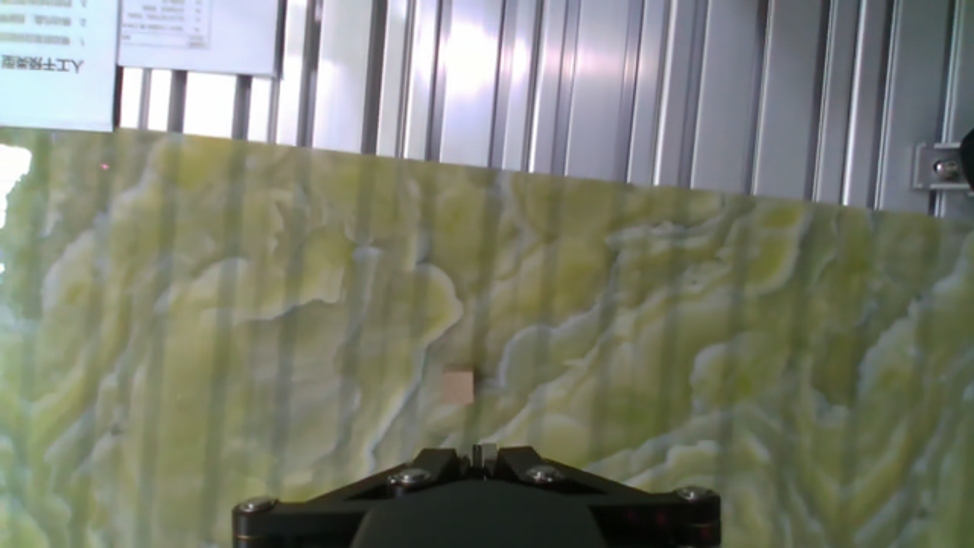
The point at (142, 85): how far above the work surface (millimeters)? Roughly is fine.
Its height is 0 mm.
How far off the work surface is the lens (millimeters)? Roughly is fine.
The camera is at 436 mm.
